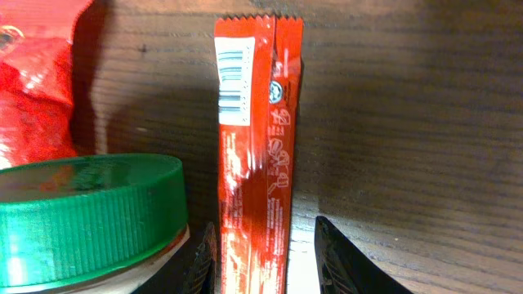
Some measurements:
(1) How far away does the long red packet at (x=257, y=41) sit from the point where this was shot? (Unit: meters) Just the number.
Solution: 0.098
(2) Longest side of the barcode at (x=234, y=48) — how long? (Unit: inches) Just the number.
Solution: 1.3
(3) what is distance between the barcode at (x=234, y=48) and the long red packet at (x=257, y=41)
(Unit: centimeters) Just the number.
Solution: 0.9
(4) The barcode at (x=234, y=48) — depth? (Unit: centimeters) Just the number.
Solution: 9.9
